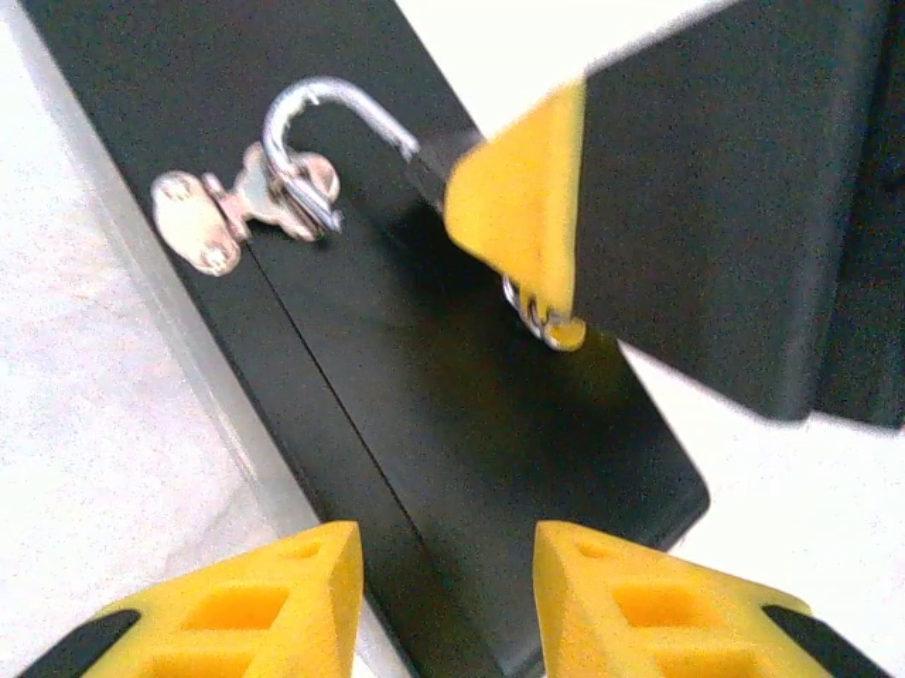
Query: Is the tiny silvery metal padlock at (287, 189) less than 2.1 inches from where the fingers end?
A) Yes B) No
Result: B)
